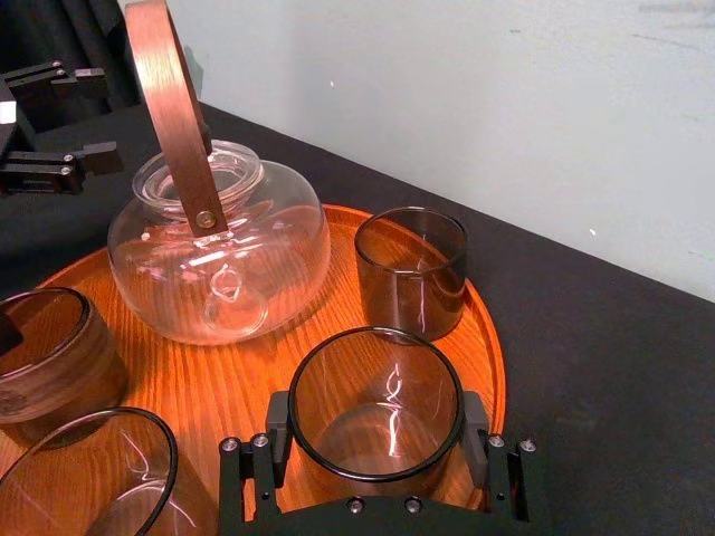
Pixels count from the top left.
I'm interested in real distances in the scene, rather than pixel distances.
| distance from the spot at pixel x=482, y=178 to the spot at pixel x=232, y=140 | 355 millimeters |
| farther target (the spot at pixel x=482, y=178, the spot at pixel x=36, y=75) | the spot at pixel x=482, y=178 |
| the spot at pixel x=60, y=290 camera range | 249 millimeters |
